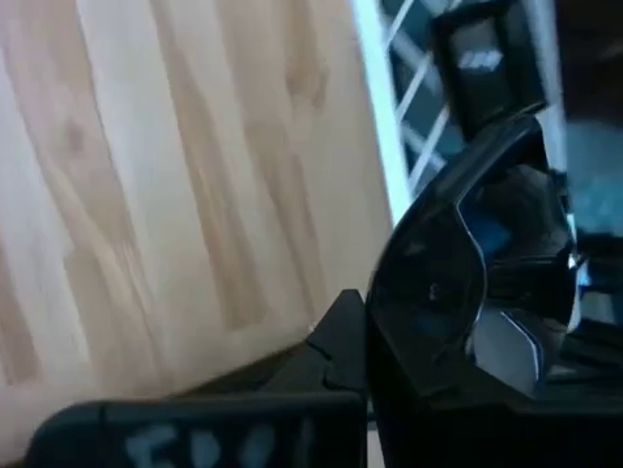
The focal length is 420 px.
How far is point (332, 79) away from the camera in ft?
1.15

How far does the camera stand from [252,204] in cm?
32.2

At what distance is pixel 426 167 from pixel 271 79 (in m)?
0.17

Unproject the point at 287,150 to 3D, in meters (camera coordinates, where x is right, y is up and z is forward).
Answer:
(-0.018, 0.065, 0.334)

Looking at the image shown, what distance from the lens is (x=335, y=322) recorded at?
86mm

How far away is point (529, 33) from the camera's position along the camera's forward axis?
212mm

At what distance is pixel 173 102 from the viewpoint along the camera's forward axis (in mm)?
290

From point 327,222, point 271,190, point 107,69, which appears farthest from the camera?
point 327,222

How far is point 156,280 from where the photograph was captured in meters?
0.29

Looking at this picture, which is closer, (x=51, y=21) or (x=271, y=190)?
(x=51, y=21)

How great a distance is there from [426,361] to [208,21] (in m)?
0.30

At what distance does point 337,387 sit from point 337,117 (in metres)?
0.32

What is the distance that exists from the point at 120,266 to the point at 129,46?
14.1cm

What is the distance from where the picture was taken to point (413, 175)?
7.98 inches

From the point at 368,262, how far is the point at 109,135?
22.7 cm

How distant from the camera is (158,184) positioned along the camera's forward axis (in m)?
0.29

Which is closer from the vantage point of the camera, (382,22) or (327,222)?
(382,22)

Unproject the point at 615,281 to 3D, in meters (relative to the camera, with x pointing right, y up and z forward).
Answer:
(0.348, -0.055, 0.464)

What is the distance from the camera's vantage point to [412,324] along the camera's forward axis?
0.09 m

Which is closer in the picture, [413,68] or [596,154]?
[413,68]

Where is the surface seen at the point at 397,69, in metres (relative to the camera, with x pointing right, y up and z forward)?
(0.040, 0.076, 0.195)

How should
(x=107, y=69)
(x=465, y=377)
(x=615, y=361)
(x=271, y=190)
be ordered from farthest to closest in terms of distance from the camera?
1. (x=271, y=190)
2. (x=107, y=69)
3. (x=615, y=361)
4. (x=465, y=377)

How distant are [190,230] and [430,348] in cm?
25.0
